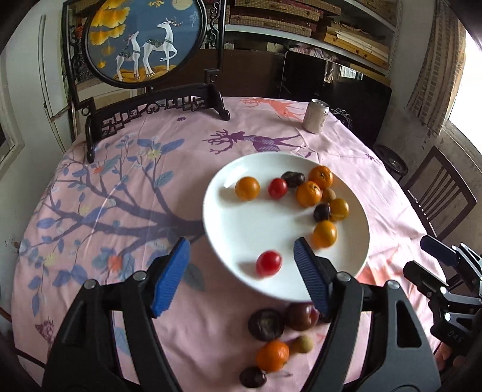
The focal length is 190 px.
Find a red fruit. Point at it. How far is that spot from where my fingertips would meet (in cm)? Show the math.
Where the fingertips would meet: pixel (240, 239), depth ≈ 13.1 cm
Red fruit: pixel (269, 263), depth ≈ 19.4 cm
Forward = object depth - fingertip depth = 19.4 - 13.1 = 6.3 cm
Right of the fingertips ≈ 3.2 cm
Down from the fingertips ≈ 4.5 cm
Distance = sqrt(forward^2 + right^2 + down^2) = sqrt(6.3^2 + 3.2^2 + 4.5^2) = 8.4 cm
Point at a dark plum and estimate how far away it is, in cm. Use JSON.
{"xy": [321, 212], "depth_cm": 26.0}
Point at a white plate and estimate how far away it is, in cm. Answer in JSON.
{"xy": [241, 232], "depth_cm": 25.0}
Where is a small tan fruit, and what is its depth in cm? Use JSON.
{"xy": [303, 344], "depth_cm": 14.0}
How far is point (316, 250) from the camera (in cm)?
23.9
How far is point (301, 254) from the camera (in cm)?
10.4
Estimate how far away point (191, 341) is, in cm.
15.0
